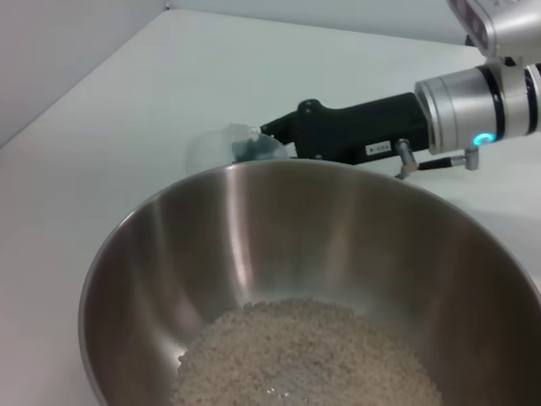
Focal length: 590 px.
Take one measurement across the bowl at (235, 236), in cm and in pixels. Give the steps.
Physical size ~ 21.6 cm
Edges: (85, 282), (531, 282)
Size in pixels = 531 - 85 = 446 px
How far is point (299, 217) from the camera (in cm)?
38.0
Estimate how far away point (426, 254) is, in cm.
35.1
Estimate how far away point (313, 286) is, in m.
0.386
